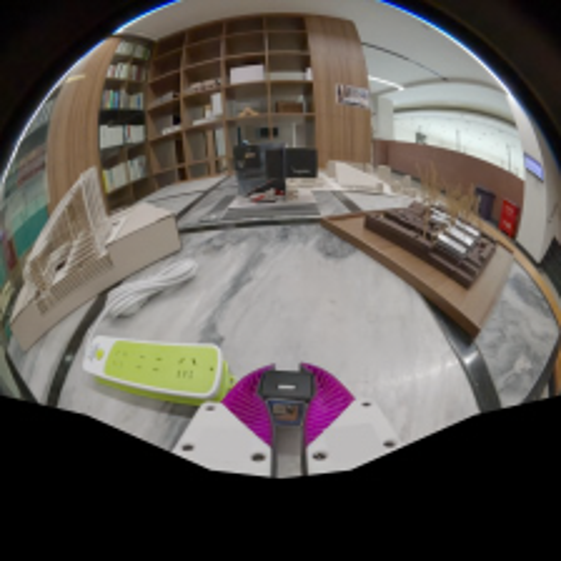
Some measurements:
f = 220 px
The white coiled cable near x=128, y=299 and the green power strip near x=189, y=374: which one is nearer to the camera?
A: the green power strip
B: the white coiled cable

A: the green power strip

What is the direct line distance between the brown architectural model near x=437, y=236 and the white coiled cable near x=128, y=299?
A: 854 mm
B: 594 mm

B: 594 mm

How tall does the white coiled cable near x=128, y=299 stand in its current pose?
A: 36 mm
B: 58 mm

A: 36 mm

